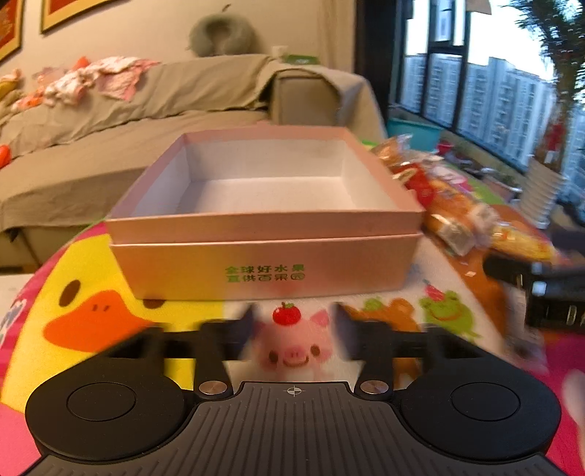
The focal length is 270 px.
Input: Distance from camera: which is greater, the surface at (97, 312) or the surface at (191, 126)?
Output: The surface at (191, 126).
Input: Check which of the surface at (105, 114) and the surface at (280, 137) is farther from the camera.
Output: The surface at (105, 114).
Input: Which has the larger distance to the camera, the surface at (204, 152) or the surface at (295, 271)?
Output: The surface at (204, 152).
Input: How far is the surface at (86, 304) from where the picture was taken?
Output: Roughly 16.3 centimetres.
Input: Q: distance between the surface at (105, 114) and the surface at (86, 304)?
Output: Roughly 138.8 centimetres.
